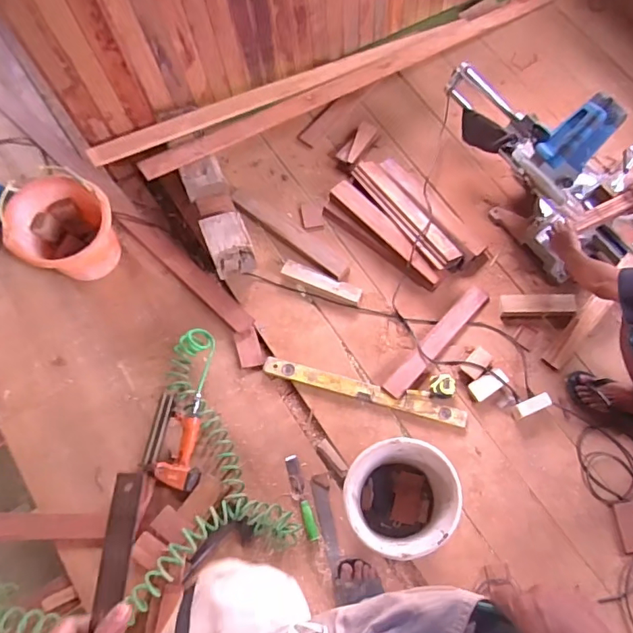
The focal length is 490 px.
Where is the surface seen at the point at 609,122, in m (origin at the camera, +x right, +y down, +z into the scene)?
(0.669, -0.438, 1.078)

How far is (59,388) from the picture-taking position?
1.524 metres

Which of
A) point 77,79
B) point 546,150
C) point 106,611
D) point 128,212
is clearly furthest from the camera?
point 128,212

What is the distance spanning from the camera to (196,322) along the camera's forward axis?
154.0 centimetres

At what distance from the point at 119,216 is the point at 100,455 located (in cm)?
73.5

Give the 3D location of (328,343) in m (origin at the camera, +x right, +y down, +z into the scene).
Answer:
(0.045, 0.090, 1.476)

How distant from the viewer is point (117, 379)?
60.00 inches

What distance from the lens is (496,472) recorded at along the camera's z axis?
1287 millimetres

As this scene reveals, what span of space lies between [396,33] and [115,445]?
1.664 meters

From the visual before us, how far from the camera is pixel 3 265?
168.3 cm

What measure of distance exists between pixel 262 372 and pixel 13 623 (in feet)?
2.823

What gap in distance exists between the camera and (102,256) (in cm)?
157.3

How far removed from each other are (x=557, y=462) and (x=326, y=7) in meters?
1.569

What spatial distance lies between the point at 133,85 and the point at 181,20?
223 mm

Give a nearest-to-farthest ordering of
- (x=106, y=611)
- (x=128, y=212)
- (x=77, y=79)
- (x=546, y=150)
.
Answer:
(x=106, y=611)
(x=546, y=150)
(x=77, y=79)
(x=128, y=212)

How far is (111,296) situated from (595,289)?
4.616 ft

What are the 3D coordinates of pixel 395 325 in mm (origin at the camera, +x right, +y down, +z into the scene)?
(250, 34, 1484)

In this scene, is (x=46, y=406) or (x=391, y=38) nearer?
(x=46, y=406)

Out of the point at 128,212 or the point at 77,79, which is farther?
the point at 128,212

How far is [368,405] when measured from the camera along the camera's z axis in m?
1.391

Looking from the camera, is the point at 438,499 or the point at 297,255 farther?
the point at 297,255

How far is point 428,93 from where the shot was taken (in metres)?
1.717

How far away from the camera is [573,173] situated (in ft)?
3.782
